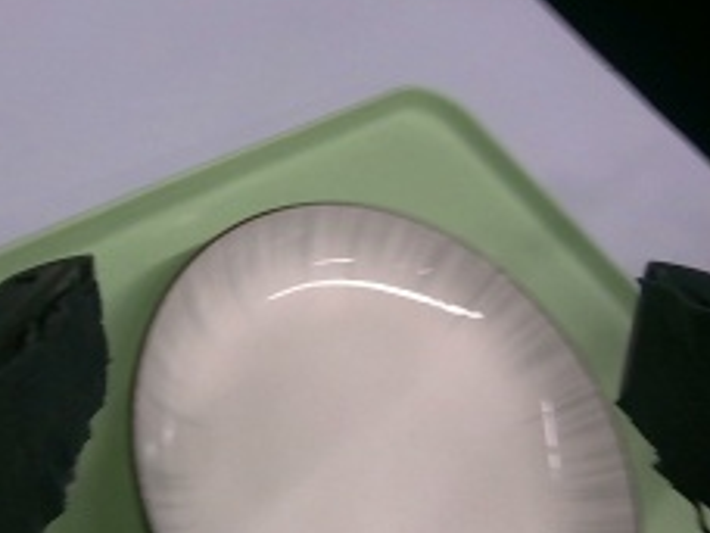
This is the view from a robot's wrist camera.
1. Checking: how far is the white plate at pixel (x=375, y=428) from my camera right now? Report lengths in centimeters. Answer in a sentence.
The distance between the lens and the white plate at pixel (x=375, y=428) is 24.6 cm.
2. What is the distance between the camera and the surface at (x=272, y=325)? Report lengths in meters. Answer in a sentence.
The surface at (x=272, y=325) appears at a camera distance of 0.244 m.
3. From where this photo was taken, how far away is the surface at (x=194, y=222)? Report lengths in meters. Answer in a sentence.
The range from the camera to the surface at (x=194, y=222) is 0.262 m.
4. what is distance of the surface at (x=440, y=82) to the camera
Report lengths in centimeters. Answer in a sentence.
Looking through the camera, the surface at (x=440, y=82) is about 40.3 cm away.
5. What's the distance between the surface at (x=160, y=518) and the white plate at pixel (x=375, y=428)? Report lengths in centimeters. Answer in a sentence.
The 3D distance between the surface at (x=160, y=518) and the white plate at pixel (x=375, y=428) comes to 8.6 cm.
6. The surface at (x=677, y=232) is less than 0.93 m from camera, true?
yes
